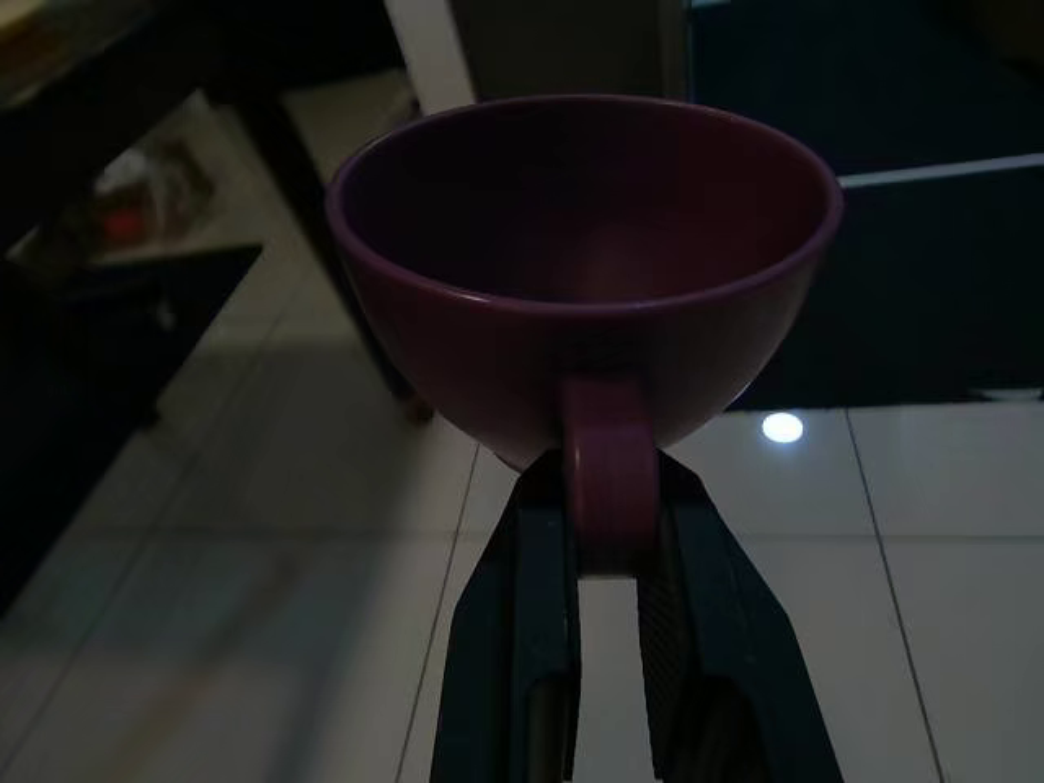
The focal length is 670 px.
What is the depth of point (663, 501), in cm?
8.2
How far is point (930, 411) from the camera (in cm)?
87.7
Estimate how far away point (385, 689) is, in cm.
80.0
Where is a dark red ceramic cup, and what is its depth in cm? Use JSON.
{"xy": [581, 268], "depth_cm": 17.6}
